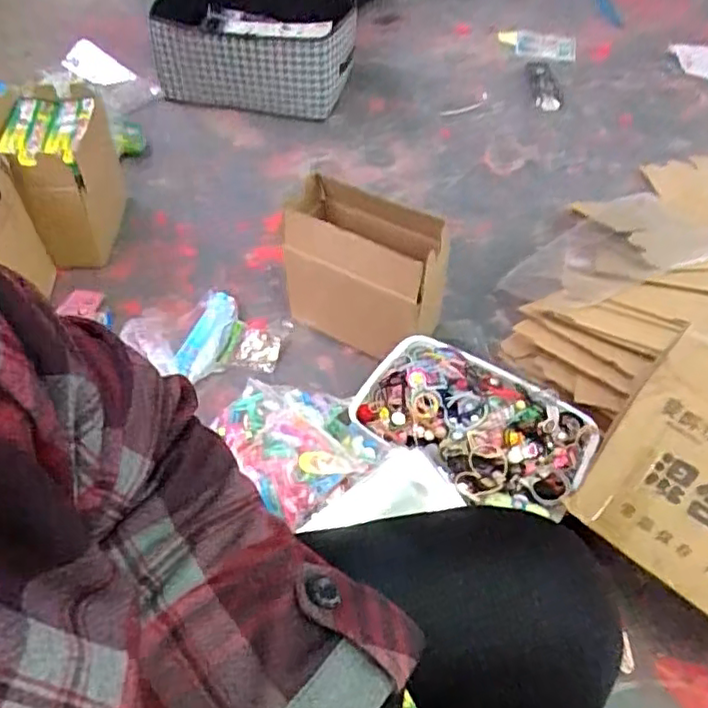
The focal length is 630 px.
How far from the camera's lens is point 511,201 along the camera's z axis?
51.43 inches

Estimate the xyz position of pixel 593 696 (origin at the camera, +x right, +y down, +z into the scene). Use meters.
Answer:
(0.129, 0.184, 0.341)

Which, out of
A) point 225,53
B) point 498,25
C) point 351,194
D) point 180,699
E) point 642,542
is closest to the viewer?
point 180,699

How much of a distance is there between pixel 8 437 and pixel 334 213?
0.84m

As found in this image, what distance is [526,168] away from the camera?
4.448 feet

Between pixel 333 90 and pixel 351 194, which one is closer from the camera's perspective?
pixel 351 194

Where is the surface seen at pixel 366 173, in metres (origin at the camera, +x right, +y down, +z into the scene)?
(0.026, -0.372, 1.309)

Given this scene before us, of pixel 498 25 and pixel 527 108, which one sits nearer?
pixel 527 108

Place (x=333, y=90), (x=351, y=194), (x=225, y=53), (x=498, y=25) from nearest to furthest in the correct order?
1. (x=351, y=194)
2. (x=225, y=53)
3. (x=333, y=90)
4. (x=498, y=25)

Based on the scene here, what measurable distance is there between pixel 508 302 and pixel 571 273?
0.357 ft

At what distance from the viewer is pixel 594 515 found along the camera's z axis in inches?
27.55

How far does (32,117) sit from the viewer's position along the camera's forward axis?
1133 millimetres

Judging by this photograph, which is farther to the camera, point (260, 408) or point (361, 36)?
point (361, 36)

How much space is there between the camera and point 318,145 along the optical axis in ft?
4.49

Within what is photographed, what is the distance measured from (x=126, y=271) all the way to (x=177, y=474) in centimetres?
93.2

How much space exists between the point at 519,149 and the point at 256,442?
39.70 inches

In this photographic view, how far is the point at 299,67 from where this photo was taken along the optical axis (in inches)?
50.69

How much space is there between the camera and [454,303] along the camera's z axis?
107.5 cm

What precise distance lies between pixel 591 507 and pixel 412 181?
0.81 m

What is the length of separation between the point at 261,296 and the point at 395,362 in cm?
37.0

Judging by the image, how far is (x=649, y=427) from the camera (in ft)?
2.31

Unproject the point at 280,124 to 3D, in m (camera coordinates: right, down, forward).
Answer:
(-0.173, -0.539, 1.490)

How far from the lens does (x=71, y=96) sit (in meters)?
1.14
